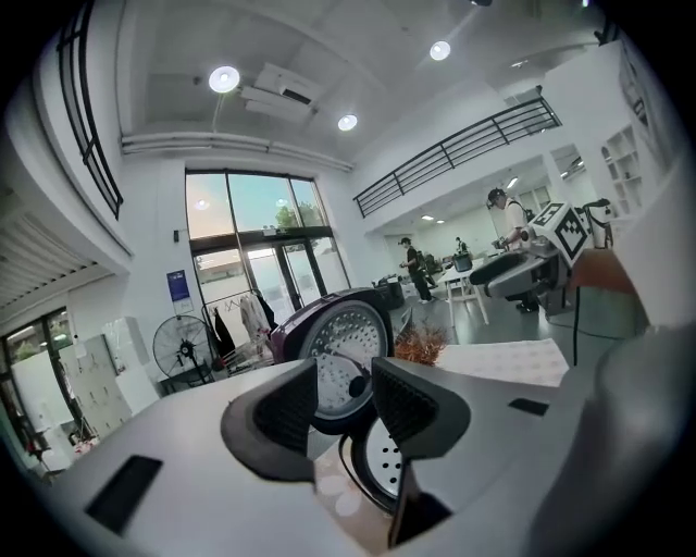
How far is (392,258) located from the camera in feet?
20.113

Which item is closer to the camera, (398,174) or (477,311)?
(477,311)

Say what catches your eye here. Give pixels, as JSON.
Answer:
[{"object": "lid", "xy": [337, 342]}]

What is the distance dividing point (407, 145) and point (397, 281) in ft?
12.884

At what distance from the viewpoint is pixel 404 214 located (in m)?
4.507

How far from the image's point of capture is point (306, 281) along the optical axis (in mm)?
3826

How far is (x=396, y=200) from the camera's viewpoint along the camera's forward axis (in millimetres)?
4446

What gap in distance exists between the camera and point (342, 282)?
14.986 ft

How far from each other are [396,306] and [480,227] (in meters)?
5.271

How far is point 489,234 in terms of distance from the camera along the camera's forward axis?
5254mm

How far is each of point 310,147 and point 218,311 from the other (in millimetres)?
4956

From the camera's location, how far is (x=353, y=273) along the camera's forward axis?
458.7 centimetres

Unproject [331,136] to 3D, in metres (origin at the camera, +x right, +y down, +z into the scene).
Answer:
(-0.366, -4.276, 3.955)

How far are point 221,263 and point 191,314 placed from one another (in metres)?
1.073

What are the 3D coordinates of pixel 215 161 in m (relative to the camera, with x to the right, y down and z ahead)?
(-2.760, -2.569, 2.542)

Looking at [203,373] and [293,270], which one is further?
[293,270]

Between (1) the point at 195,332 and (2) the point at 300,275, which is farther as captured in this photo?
(2) the point at 300,275

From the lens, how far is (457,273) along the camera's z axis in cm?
215.1
